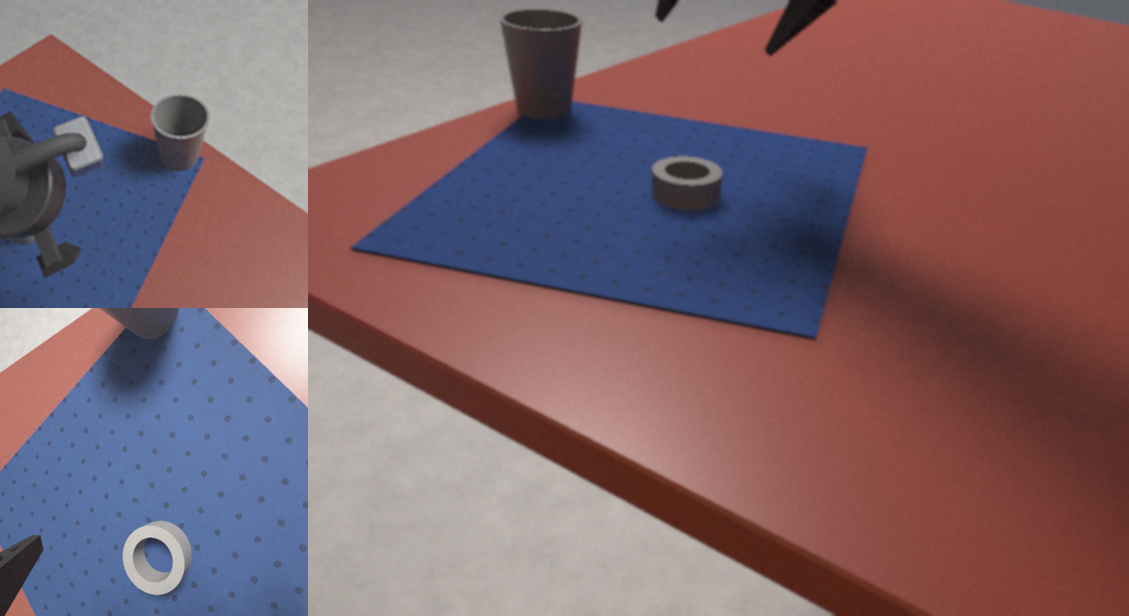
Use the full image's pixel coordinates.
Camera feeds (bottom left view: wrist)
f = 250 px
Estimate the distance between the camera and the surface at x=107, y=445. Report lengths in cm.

around 22.5 centimeters

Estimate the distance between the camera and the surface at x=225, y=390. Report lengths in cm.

around 18.5 centimeters

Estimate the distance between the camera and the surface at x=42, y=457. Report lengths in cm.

around 25.6 centimeters

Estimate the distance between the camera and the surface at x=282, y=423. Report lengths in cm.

around 16.7 centimeters

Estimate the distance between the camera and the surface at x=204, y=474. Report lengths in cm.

around 18.9 centimeters

